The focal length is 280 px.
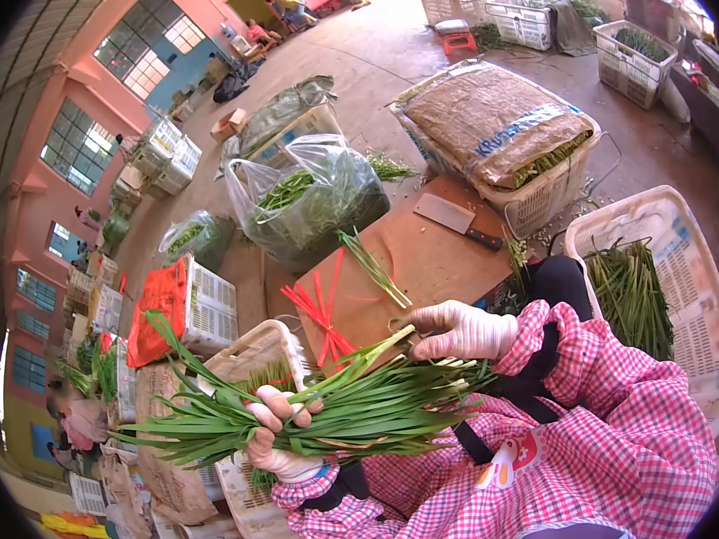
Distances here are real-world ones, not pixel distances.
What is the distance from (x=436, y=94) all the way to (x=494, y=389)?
169.1 centimetres

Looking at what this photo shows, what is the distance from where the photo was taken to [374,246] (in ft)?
2.534

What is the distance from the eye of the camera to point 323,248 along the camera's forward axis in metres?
1.004

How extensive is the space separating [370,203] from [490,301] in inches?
21.37

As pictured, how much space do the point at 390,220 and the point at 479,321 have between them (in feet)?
1.775

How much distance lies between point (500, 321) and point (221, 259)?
165.3cm

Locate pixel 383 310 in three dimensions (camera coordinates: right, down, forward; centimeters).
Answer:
(5.9, 10.4, 69.2)

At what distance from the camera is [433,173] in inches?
46.74

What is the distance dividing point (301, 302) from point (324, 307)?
0.082 meters

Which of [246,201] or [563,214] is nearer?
[563,214]

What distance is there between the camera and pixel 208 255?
4.589 feet

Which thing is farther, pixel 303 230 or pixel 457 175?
pixel 303 230

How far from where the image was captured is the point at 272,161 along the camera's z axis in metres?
1.381

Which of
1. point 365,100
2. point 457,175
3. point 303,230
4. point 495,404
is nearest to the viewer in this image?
point 495,404

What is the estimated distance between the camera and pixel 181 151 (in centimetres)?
265.8

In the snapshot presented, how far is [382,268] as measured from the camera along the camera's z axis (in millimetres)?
726

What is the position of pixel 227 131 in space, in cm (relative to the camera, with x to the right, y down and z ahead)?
(-139.7, -143.9, 240.4)

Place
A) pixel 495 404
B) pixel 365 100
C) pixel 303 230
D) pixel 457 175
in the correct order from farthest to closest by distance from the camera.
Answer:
pixel 365 100, pixel 303 230, pixel 457 175, pixel 495 404

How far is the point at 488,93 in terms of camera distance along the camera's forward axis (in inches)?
25.62

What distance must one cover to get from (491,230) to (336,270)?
0.446 meters

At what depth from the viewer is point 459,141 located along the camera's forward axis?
0.660m

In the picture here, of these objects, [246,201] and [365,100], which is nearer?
[246,201]

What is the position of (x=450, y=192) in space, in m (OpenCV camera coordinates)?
(0.257, -0.216, 0.731)
